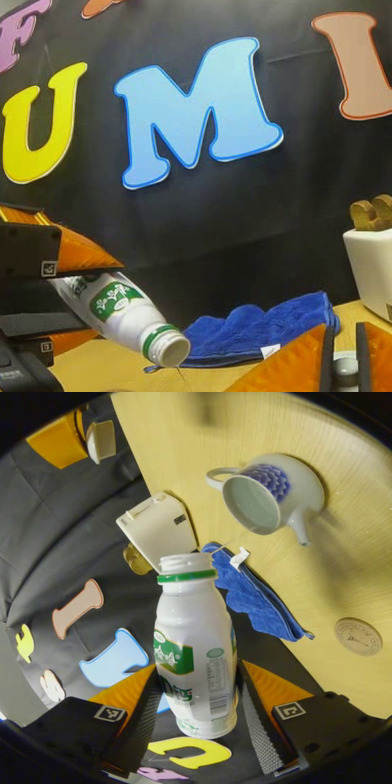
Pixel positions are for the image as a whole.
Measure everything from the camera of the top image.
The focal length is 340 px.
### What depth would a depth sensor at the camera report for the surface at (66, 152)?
The surface at (66, 152) sits about 81.0 centimeters away.

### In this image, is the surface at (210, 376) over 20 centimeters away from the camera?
Yes.

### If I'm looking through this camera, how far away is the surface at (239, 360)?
Looks like 42.6 centimeters.

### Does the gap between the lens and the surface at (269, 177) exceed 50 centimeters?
Yes.

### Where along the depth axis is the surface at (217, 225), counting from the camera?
Its depth is about 68.7 centimeters.

